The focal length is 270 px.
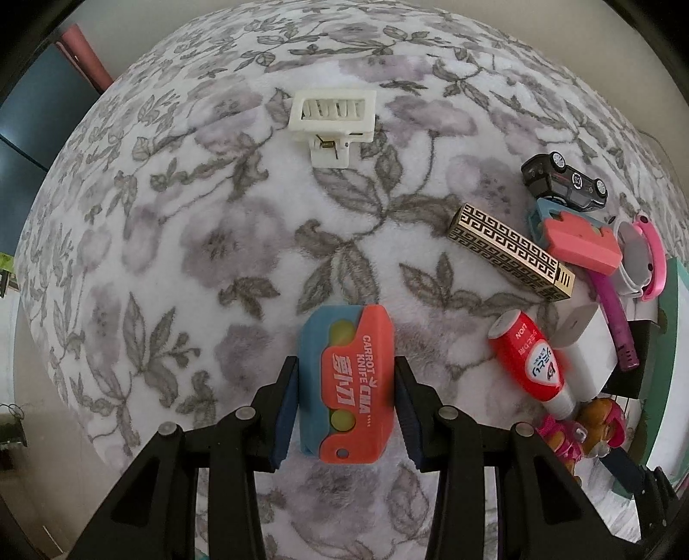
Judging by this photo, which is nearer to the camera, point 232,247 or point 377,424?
point 377,424

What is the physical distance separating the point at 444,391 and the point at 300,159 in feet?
0.52

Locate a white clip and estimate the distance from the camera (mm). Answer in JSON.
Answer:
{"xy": [332, 116], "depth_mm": 136}

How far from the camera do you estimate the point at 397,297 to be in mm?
132

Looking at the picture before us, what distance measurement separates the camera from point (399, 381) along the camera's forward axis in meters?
0.10

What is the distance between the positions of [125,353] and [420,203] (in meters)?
0.22

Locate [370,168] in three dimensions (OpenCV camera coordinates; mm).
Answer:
(16, -77, 146)

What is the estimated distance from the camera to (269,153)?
6.01 inches

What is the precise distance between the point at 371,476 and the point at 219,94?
12.01 inches

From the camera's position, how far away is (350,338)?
0.11 m

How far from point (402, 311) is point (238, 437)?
0.10m

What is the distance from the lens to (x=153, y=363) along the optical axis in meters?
0.13

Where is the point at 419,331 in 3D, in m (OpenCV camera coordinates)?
(0.038, 0.018, 0.128)

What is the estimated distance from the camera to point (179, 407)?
0.419 feet

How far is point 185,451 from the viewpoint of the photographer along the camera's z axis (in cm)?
6.1

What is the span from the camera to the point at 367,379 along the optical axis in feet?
0.33
